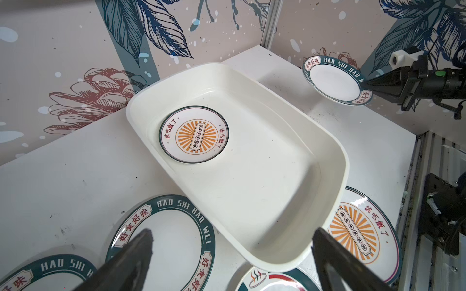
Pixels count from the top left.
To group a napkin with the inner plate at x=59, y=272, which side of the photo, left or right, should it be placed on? left
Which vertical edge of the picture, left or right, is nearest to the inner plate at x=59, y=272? left
